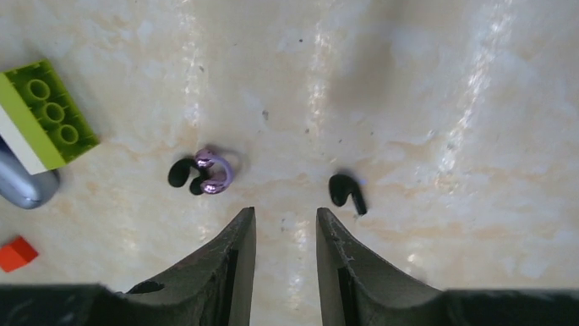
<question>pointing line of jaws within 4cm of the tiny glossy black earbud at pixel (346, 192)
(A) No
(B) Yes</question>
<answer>(A) No</answer>
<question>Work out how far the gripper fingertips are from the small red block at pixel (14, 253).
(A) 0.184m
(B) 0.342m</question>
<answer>(B) 0.342m</answer>
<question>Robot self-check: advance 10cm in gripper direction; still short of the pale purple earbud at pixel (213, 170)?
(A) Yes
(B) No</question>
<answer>(B) No</answer>
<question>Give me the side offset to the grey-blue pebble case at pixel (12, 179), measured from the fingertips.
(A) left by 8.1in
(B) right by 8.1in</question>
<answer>(A) left by 8.1in</answer>
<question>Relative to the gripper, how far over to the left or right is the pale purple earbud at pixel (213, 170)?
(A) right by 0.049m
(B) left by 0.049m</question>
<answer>(B) left by 0.049m</answer>
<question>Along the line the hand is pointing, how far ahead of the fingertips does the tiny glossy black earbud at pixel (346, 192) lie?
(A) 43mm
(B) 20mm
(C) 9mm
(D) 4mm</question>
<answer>(A) 43mm</answer>
